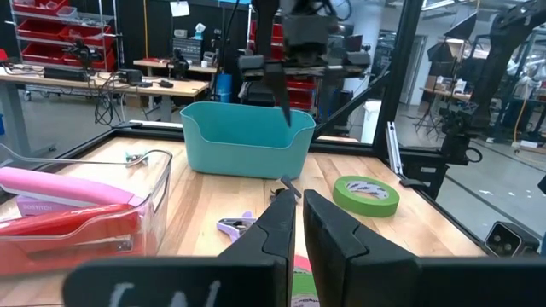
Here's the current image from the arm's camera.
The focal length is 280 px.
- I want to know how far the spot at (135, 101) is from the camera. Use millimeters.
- That's 2849mm.
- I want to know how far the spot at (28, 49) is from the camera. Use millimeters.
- That's 3434mm.
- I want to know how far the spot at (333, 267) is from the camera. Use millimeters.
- That's 69mm.
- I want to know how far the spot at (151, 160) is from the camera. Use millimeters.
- That's 615mm.
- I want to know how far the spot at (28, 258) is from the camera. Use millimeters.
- That's 289mm.
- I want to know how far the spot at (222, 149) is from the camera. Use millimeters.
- That's 544mm.
